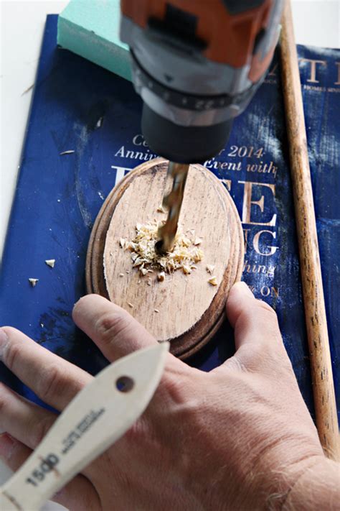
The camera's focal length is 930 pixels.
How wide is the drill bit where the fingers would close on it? Around 0.4 inches
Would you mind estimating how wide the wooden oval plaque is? Around 3.6 inches
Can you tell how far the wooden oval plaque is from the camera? Around 20.8 inches
